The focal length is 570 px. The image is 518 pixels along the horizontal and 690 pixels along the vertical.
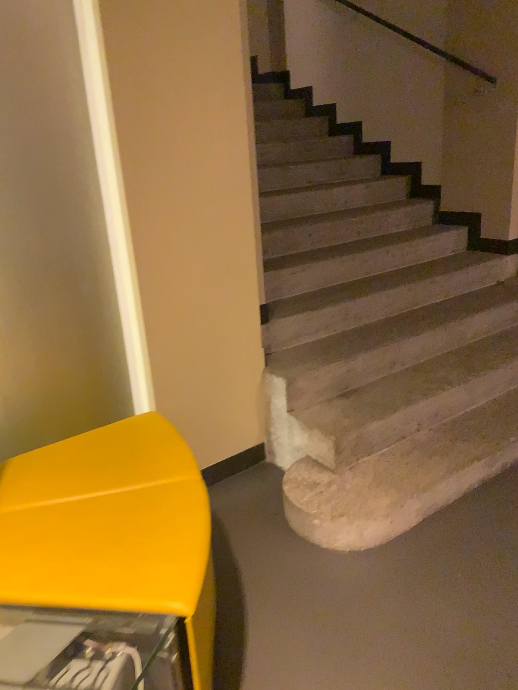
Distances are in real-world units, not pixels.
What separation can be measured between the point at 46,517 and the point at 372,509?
114 cm

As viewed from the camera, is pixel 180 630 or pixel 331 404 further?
pixel 331 404

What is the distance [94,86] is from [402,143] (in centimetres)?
287

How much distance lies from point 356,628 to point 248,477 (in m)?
0.95

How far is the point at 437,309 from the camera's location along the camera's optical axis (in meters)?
3.26

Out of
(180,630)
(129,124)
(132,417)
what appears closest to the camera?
(180,630)

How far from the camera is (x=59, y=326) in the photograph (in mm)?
2119

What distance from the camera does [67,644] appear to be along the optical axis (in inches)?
48.3

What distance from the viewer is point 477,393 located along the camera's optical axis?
2709 mm

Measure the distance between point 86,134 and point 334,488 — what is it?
1.59m

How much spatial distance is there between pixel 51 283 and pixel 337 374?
1.29 meters

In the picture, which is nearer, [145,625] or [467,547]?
[145,625]

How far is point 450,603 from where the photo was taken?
181 centimetres

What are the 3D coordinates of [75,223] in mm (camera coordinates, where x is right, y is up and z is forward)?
(-658, 411, 2072)

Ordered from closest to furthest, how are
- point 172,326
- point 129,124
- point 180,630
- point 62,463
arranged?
point 180,630
point 62,463
point 129,124
point 172,326

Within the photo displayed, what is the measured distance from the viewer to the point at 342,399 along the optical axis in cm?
255

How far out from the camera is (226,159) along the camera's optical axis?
7.31 feet

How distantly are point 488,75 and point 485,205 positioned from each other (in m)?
0.77

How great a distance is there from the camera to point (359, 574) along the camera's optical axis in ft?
6.42

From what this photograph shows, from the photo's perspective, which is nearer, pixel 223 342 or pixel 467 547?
pixel 467 547

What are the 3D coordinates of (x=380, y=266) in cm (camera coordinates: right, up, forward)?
(73, 42, 343)

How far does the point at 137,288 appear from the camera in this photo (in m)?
2.13

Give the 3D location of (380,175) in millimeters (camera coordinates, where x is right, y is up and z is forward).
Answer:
(910, 1206, 4262)
